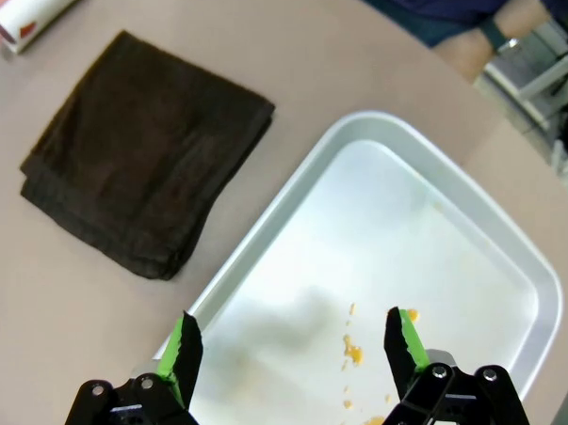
Seen from the camera, the spot at pixel (89, 219) lies at a depth of 226mm.
For the spot at pixel (251, 354) versus the spot at pixel (408, 215), closer to the camera is the spot at pixel (251, 354).
A string stretched from the spot at pixel (330, 141) to the spot at pixel (171, 35) would measure 178mm.
The distance from the spot at pixel (73, 308) to the spot at pixel (162, 81) is 195mm.
